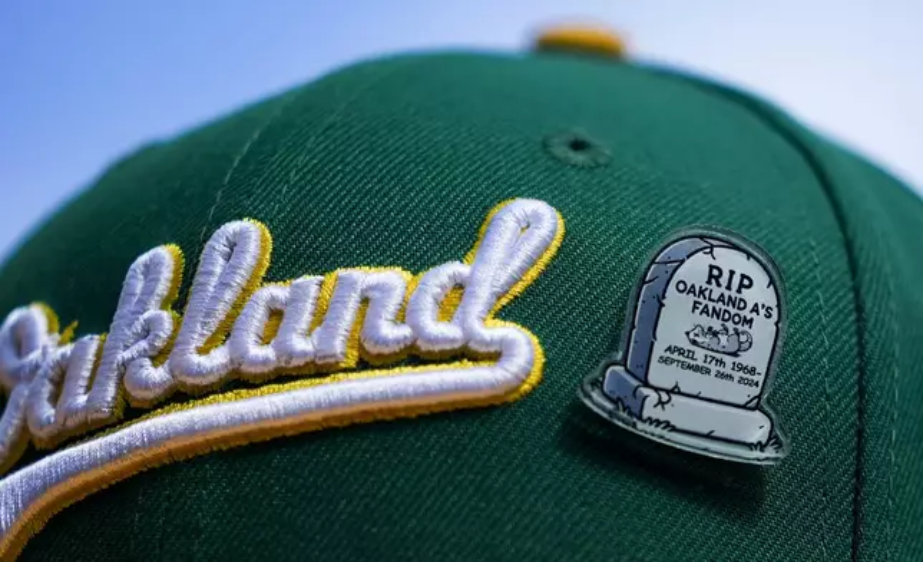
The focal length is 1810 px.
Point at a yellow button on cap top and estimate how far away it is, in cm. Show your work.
Position in the image: (581, 40)
Edge pixels: (538, 37), (624, 45)
Size in the image = √((624 − 538)² + (45 − 37)²) = 86 px
Actual size ≈ 1.9 cm
Distance from the camera = focal length × actual size / size in the image = 1810 × 1.9 / 86 = 40.0 cm
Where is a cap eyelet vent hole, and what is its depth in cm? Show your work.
Position in the image: (576, 149)
Edge pixels: (543, 141), (611, 158)
Size in the image = √((611 − 543)² + (158 − 141)²) = 70 px
Actual size ≈ 1.1 cm
Distance from the camera = focal length × actual size / size in the image = 1810 × 1.1 / 70 = 28.4 cm
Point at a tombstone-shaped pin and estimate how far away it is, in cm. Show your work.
Position in the image: (701, 351)
Edge pixels: (684, 446), (718, 234)
Size in the image = √((718 − 684)² + (446 − 234)²) = 215 px
Actual size ≈ 3.1 cm
Distance from the camera = focal length × actual size / size in the image = 1810 × 3.1 / 215 = 26.1 cm
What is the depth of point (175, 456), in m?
0.26
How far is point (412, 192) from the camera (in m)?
0.28
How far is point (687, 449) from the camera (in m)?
0.26
